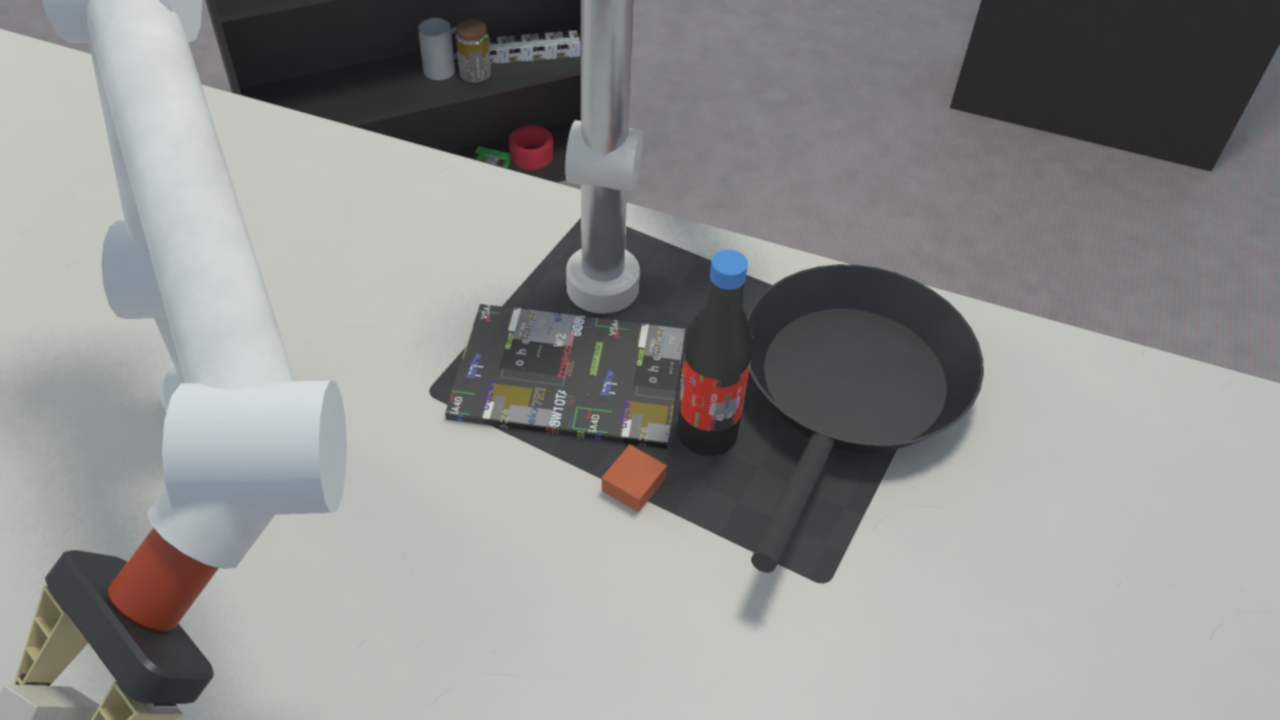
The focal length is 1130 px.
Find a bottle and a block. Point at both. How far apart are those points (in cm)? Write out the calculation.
Bottle: pixel (716, 361), depth: about 98.0 cm
Block: pixel (633, 478), depth: about 103.8 cm
Offset in the image plane: about 13.0 cm
Depth offset = 103.8 - 98.0 = 5.8 cm
Distance = sqrt(offset in the image plane^2 + depth offset^2) = sqrt(13.0^2 + 5.8^2) = 14.2 cm
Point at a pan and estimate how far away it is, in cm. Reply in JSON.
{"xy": [856, 371], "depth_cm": 115.7}
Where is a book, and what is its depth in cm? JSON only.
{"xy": [568, 376], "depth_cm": 113.1}
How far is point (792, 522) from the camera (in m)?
0.965
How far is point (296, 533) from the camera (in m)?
1.014
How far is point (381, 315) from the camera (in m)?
1.191
